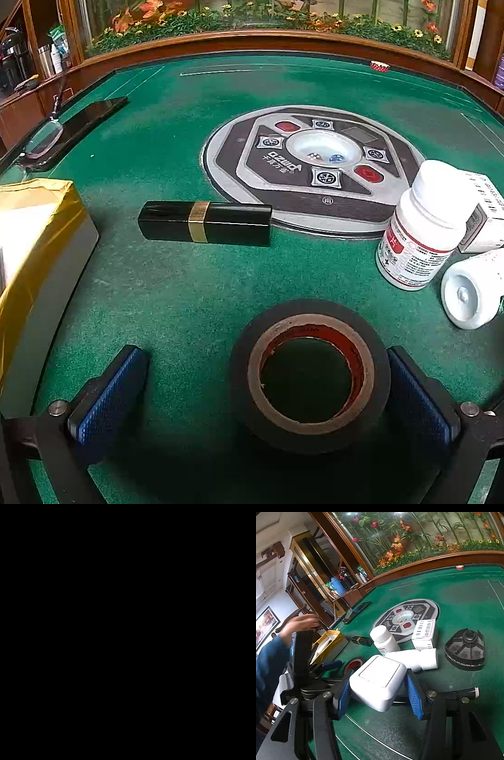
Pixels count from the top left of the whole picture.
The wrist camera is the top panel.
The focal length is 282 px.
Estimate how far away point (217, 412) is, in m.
0.100
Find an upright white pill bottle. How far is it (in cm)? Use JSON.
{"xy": [423, 226], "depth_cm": 10.1}
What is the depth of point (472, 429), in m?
0.051
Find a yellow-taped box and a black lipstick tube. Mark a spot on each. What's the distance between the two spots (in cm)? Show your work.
Yellow-taped box: pixel (33, 207), depth ≈ 13.3 cm
Black lipstick tube: pixel (206, 223), depth ≈ 13.8 cm
Gap in the image plane ≈ 12.0 cm
Depth gap = 13.8 - 13.3 = 0.5 cm
Distance = sqrt(gap in the image plane^2 + depth gap^2) = sqrt(12.0^2 + 0.5^2) = 12.0 cm
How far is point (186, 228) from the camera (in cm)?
14.2
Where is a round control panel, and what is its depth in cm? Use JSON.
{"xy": [314, 165], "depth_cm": 19.4}
